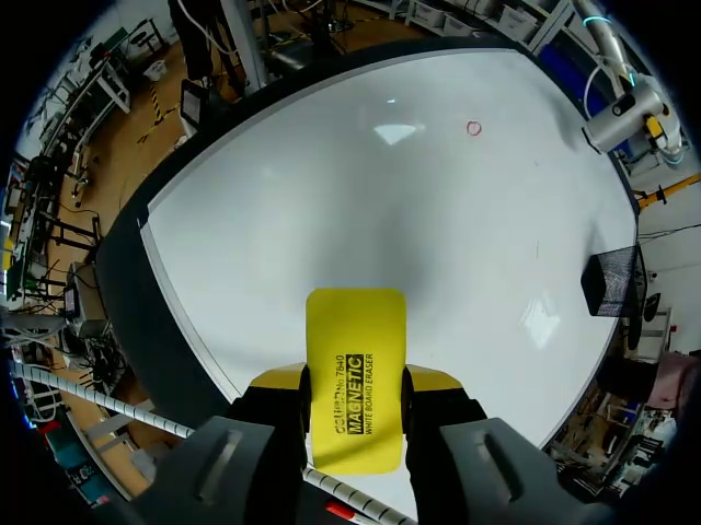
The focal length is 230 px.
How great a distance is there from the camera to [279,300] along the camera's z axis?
0.182 m

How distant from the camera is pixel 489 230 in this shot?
0.200 m

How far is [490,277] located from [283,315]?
19.1 centimetres

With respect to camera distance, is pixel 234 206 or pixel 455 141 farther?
pixel 455 141

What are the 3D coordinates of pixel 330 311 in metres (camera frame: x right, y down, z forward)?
(-0.011, 0.019, 0.100)

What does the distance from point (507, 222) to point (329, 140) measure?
0.202 metres

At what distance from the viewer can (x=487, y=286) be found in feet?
0.635

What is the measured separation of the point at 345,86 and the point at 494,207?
21.8cm

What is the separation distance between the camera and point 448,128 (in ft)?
0.697

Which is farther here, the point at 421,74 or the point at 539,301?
the point at 421,74

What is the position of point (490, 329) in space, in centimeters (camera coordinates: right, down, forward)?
(12.8, 5.9, 18.9)

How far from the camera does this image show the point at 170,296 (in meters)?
0.175

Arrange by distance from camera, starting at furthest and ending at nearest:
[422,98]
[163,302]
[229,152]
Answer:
[422,98]
[229,152]
[163,302]

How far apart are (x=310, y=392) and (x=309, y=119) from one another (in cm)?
24.1

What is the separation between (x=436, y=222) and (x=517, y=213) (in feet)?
0.355

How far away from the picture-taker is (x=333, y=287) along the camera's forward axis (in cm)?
18.6

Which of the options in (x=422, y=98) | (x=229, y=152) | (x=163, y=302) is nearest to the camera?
(x=163, y=302)

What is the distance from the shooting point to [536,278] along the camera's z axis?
0.651ft

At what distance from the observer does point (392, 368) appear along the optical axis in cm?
9.5

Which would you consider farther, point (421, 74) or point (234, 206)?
point (421, 74)

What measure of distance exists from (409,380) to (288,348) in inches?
4.77

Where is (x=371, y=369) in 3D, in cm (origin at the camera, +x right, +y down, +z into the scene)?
(0.7, 4.5, 9.5)

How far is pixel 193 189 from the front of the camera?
18.8 centimetres
